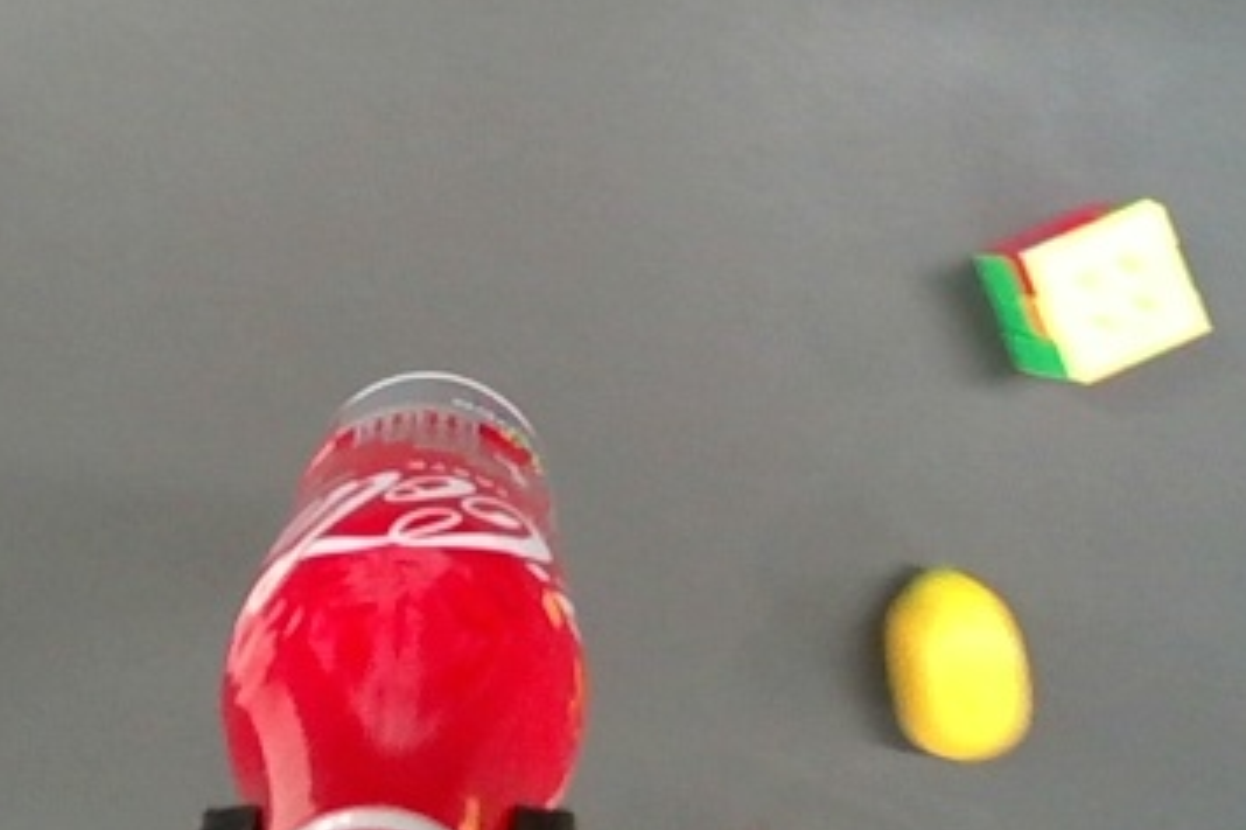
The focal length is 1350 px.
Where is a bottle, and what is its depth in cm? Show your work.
Position in the image: (404, 684)
Opposite edges: (237, 779), (562, 789)
Apparent size = sqrt((562 - 237)^2 + (789 - 779)^2) = 325 px
Real size ≈ 4.0 cm
Distance = focal length * real size / apparent size = 1350 * 4.0 / 325 = 16.6 cm
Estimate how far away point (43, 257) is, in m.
0.589
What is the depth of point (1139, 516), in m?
0.601
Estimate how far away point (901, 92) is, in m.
0.579
